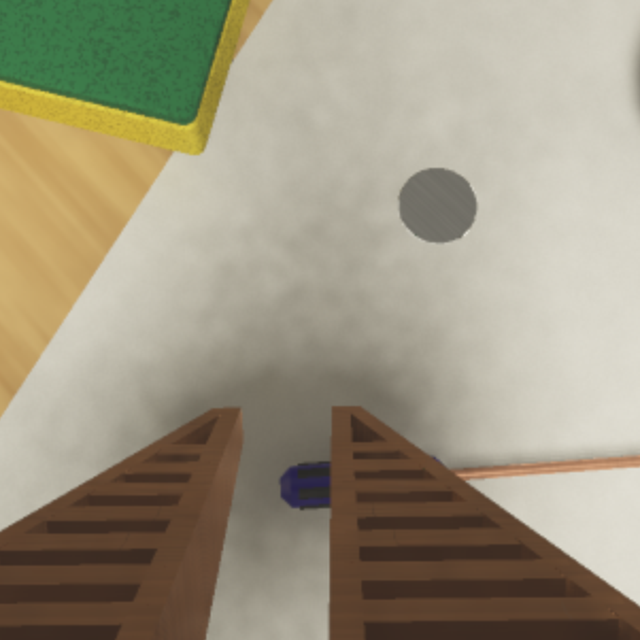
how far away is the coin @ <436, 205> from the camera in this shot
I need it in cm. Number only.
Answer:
23.4
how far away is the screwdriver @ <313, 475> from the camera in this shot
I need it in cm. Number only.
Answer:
20.6
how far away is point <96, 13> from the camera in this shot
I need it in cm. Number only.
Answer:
22.0
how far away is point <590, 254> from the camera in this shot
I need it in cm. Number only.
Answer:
23.3
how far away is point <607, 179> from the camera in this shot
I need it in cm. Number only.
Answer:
23.9
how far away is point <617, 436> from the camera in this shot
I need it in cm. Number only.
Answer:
22.0
